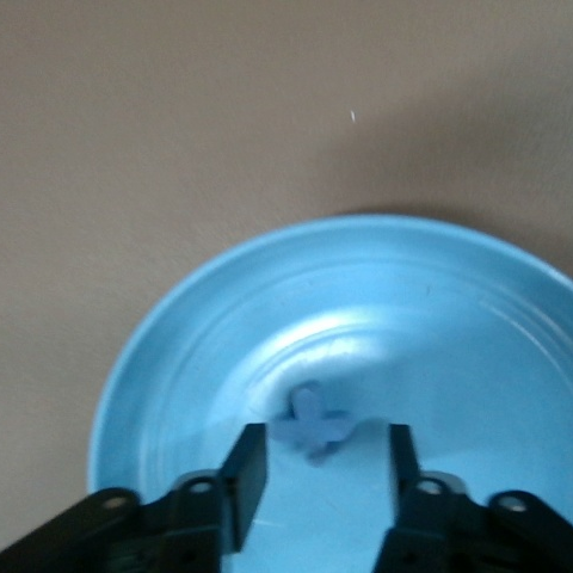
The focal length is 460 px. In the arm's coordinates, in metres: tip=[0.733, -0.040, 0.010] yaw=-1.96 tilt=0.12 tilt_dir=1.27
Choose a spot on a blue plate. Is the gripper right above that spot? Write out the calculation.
Blue plate: pixel (429, 325)
Going straight down, the gripper lands at: (329, 457)
Gap right in the image ≈ 0.037 m
Gap up in the image ≈ 0.051 m
Image right, in the arm's axes = (cos(yaw), sin(yaw)) = (cos(-1.96), sin(-1.96)) = (-0.379, -0.925)
Image up, in the arm's axes = (-sin(yaw), cos(yaw)) = (0.925, -0.379)
Move = gap right × image right + gap up × image up = 0.037 × (-0.379, -0.925) + 0.051 × (0.925, -0.379) = (0.033, -0.054) m
Target = tip + move = (0.733, -0.040) + (0.033, -0.054) = (0.766, -0.094) m
Length of the move = √(0.033² + (-0.054)²) = 0.063 m
Lined up (within 0.02 m)? 0.063 ≥ 0.02, so no
